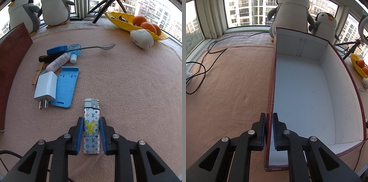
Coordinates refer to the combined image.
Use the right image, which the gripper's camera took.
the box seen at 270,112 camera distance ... 8.6 centimetres
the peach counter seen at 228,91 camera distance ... 19.8 centimetres
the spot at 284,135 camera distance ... 7.3 centimetres
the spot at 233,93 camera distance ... 19.6 centimetres
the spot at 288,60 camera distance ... 28.0 centimetres
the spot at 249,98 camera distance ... 19.7 centimetres
